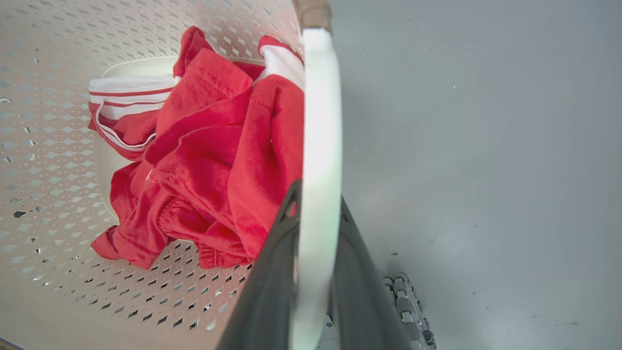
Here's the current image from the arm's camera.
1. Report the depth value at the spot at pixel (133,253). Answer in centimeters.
21 centimeters.
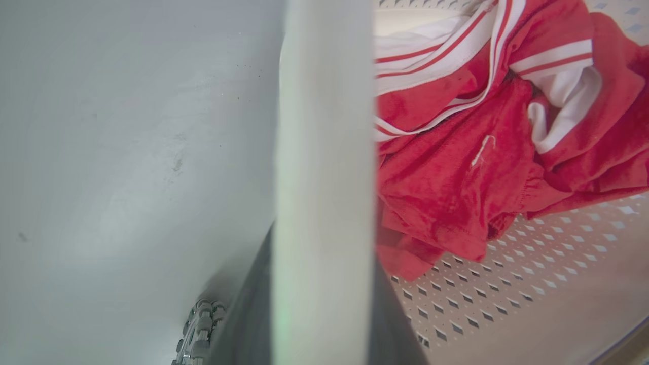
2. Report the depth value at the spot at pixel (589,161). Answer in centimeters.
18 centimeters.
